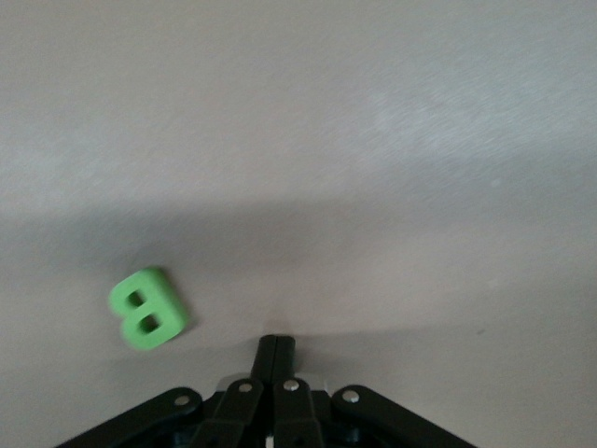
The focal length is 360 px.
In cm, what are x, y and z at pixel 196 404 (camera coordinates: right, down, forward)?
(-3.1, 5.4, 10.8)

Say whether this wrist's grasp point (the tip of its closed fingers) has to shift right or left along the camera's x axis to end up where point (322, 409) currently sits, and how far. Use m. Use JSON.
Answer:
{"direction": "right", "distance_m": 0.018}

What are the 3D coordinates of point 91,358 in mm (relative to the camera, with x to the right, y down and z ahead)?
(-95, 60, 162)

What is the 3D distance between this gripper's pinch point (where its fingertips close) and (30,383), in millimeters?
114

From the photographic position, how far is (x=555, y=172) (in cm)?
14.5

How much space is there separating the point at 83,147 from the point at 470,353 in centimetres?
18.7

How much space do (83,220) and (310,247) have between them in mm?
98

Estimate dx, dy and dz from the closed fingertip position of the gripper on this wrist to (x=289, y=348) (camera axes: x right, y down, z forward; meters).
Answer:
(0.006, -0.009, -0.017)

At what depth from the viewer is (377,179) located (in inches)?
5.83

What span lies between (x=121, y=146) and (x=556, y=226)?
184 mm

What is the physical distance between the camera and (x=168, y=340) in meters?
0.160

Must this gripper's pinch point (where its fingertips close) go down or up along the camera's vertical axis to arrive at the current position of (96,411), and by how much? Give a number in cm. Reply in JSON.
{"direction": "down", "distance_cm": 2.6}

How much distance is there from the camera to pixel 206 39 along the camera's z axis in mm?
144

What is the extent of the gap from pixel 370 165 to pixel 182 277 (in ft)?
0.305

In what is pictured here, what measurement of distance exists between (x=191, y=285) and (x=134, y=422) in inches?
2.53

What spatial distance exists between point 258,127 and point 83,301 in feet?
0.358

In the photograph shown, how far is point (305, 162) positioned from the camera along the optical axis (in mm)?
148

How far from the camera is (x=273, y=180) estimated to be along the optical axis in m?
0.150

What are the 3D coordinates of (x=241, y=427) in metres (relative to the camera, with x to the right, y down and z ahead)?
(-0.015, 0.051, 0.091)

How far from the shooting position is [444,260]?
0.151 m

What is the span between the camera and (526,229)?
0.148m

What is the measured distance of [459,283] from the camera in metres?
0.152
